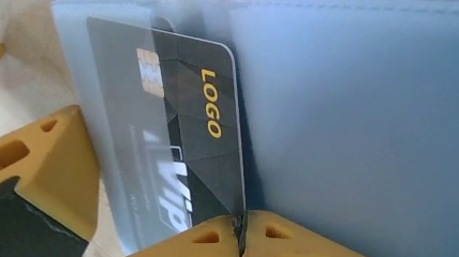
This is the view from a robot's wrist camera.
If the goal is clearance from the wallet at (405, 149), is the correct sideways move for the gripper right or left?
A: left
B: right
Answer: A
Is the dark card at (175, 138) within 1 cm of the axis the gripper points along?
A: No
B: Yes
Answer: A
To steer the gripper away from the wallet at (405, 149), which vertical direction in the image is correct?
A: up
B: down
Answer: B
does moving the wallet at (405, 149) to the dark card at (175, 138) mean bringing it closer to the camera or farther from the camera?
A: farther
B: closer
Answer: A
